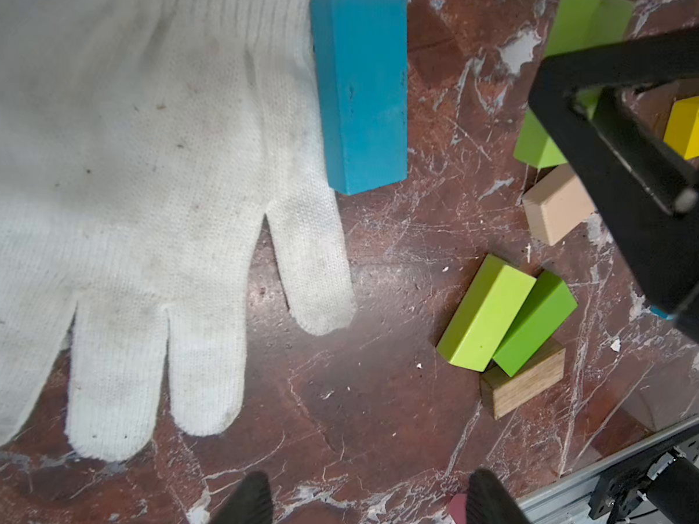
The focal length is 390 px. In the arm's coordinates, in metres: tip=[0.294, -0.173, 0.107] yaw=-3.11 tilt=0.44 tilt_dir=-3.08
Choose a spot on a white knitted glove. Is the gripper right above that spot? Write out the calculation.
White knitted glove: pixel (114, 123)
Spot straight below the gripper: (277, 301)
Error right in the picture: about -0.043 m
Error up in the picture: about 0.073 m
Picture right, in the arm's axes = (cos(yaw), sin(yaw)) = (cos(-3.11), sin(-3.11)) = (-1.000, -0.032)
Picture up, in the arm's axes = (-sin(yaw), cos(yaw)) = (0.032, -1.000)
Move = error right * picture right + error up * picture up = -0.043 * (-1.000, -0.032) + 0.073 * (0.032, -1.000) = (0.045, -0.072) m
Target = tip + move = (0.294, -0.173) + (0.045, -0.072) = (0.339, -0.245) m
Distance to move = sqrt(0.045^2 + (-0.072)^2) = 0.085 m
Lined up (within 0.02 m)? 0.085 >= 0.02, so no
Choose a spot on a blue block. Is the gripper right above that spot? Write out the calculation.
Blue block: pixel (357, 19)
Spot straight below the gripper: (277, 301)
Error right in the picture: about 0.031 m
Error up in the picture: about 0.100 m
Picture right, in the arm's axes = (cos(yaw), sin(yaw)) = (cos(-3.11), sin(-3.11)) = (-1.000, -0.032)
Picture up, in the arm's axes = (-sin(yaw), cos(yaw)) = (0.032, -1.000)
Move = error right * picture right + error up * picture up = 0.031 * (-1.000, -0.032) + 0.100 * (0.032, -1.000) = (-0.028, -0.101) m
Target = tip + move = (0.294, -0.173) + (-0.028, -0.101) = (0.266, -0.274) m
Distance to move = sqrt((-0.028)^2 + (-0.101)^2) = 0.105 m
Lined up (within 0.02 m)? 0.105 >= 0.02, so no
